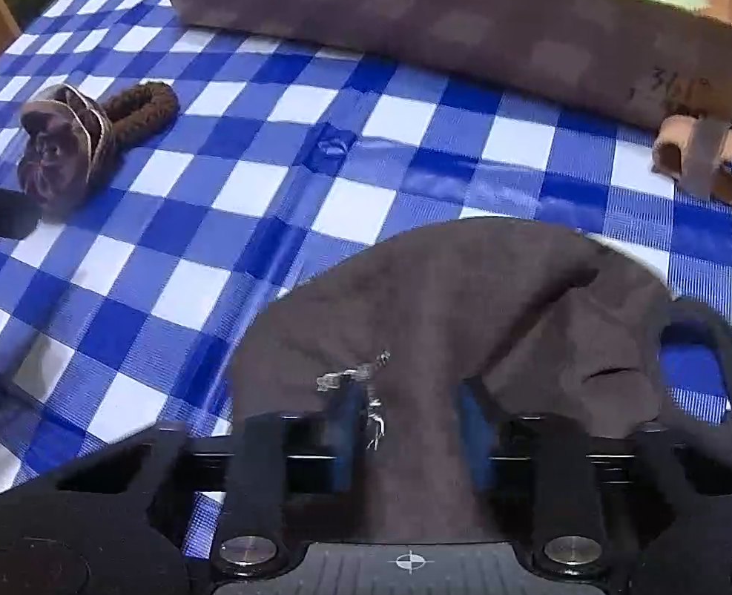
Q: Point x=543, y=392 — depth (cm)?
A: The camera is 14 centimetres from point x=543, y=392.
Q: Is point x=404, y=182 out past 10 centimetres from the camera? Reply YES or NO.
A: YES
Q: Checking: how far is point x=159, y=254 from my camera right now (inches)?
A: It's roughly 9 inches from the lens.
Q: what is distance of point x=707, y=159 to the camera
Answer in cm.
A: It's roughly 18 centimetres from the lens.
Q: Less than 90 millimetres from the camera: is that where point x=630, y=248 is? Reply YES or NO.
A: NO
